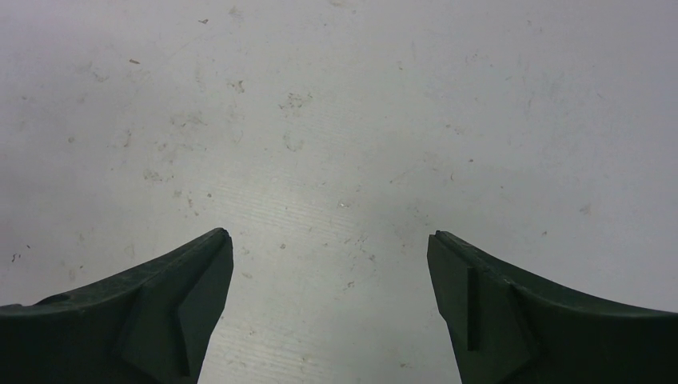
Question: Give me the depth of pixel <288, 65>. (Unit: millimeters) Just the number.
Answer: 398

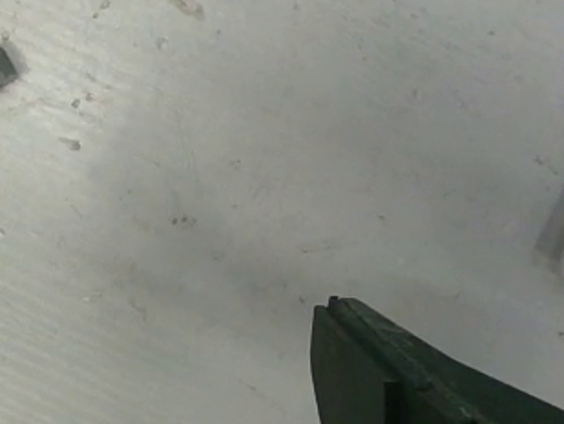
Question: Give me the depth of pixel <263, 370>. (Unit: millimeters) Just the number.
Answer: 216

